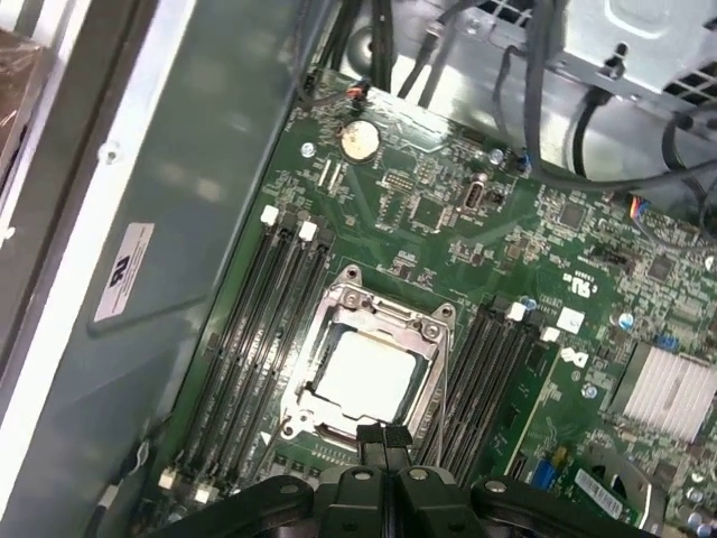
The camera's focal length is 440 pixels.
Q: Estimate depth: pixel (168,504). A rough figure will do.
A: approx. 25 cm
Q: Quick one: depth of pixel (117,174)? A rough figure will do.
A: approx. 9 cm
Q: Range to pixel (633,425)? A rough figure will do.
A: approx. 25 cm
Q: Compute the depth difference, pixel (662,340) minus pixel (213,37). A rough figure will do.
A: approx. 12 cm
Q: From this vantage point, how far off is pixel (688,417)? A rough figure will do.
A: approx. 25 cm
